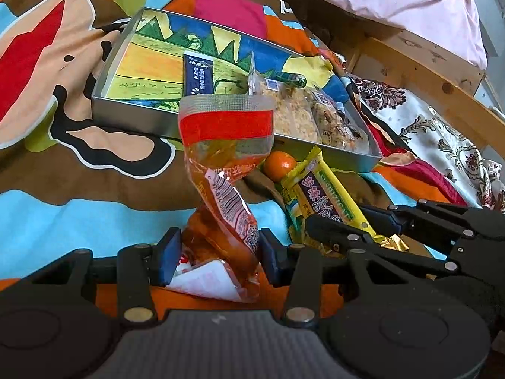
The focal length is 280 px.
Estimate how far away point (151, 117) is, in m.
0.242
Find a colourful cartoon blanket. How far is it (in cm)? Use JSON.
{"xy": [13, 170], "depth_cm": 15.3}
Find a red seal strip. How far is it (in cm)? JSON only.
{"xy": [226, 125], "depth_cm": 11.5}
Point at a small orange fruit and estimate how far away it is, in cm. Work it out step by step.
Location: (278, 163)
Edge pixels: (267, 176), (288, 154)
Span in pixels = sqrt((288 - 267)^2 + (176 - 154)^2) = 30 px
Real span: about 3.0 cm
Depth = focal length * real span / span in pixels = 280 * 3.0 / 30 = 28.0 cm
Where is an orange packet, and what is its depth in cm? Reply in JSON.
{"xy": [224, 203], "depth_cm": 12.3}
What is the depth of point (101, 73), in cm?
24.1
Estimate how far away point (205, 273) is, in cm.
11.9
